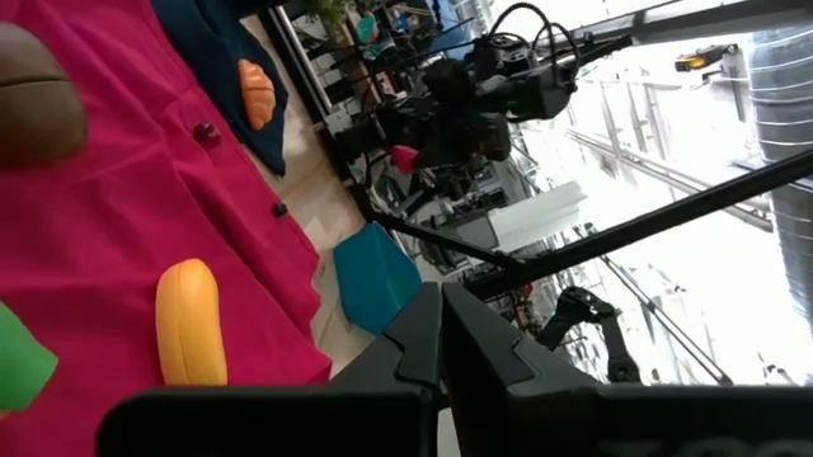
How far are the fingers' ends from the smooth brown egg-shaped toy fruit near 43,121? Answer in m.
0.202 m

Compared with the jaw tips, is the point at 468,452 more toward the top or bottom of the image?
bottom

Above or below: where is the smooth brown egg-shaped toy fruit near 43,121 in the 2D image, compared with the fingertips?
above

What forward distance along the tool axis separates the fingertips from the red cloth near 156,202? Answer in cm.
16.6 cm

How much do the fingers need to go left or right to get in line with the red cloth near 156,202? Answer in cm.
left: 17.9 cm

